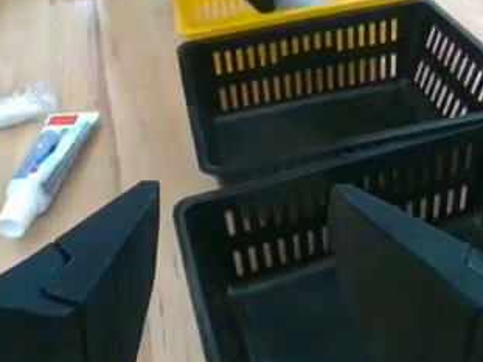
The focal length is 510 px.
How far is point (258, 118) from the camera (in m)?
0.318
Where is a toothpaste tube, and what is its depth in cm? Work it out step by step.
Location: (33, 187)
Endpoints: (25, 160), (62, 181)
Size in pixels = sqrt((62 - 25)**2 + (181 - 160)**2) = 43 px
True size ~ 2.5 cm
Distance = focal length * true size / size in pixels = 510 * 2.5 / 43 = 29.7 cm
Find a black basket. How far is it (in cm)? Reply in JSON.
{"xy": [482, 179], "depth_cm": 22.9}
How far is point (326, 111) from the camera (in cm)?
31.4
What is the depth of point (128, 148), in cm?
31.5
